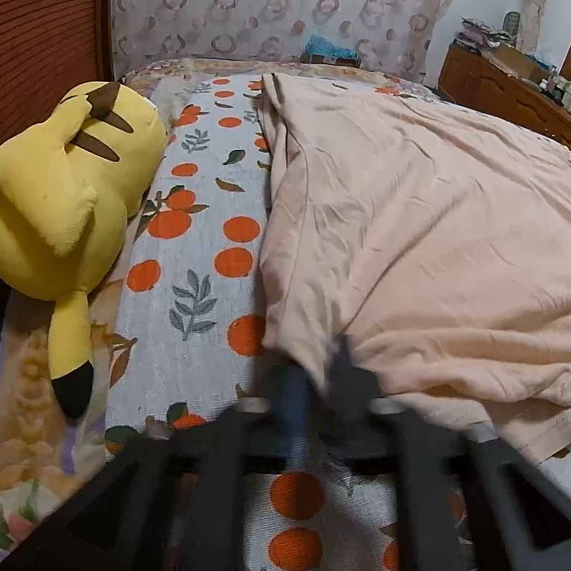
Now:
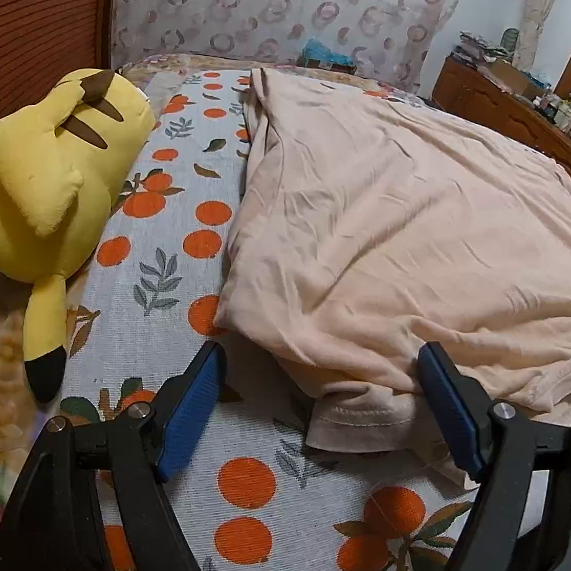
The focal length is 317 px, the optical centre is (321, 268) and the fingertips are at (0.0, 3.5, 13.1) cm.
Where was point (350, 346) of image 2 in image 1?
[390, 360]
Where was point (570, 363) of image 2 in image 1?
out of view
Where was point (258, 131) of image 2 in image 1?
[278, 140]
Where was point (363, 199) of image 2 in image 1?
[390, 206]
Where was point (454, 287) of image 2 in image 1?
[482, 290]
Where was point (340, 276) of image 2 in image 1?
[372, 290]
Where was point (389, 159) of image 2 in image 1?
[410, 162]
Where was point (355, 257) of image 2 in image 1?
[385, 270]
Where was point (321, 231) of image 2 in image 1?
[353, 245]
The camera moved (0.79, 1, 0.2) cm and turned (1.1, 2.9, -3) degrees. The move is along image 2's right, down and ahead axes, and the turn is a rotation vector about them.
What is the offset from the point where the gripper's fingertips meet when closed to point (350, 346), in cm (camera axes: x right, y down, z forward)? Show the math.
Match in image 1: (390, 360)
Lens distortion: too large to triangulate
Depth ≈ 11.0 cm
Right of the camera = (x - centre x) · depth / focal length = (350 - 321) · 11.0 / 317 = 1.0 cm
Down from the camera = (y - centre y) · depth / focal length = (346 - 268) · 11.0 / 317 = 2.7 cm
From the fingertips = (right, down, depth) - fingertips = (1.0, 2.7, 11.0) - (0.0, 3.5, 13.1) = (1.0, -0.8, -2.1) cm
Is that point where the fingertips would close? maybe
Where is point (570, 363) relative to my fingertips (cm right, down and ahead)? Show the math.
Match in image 1: out of view, so can't triangulate
Depth ≈ 13.8 cm
Right of the camera ≈ 14.7 cm
Down from the camera ≈ 5.6 cm
From the fingertips = (right, down, depth) - fingertips = (14.7, 5.6, 13.8) - (0.0, 3.5, 13.1) = (14.7, 2.1, 0.7) cm
Is that point where the fingertips would close? no
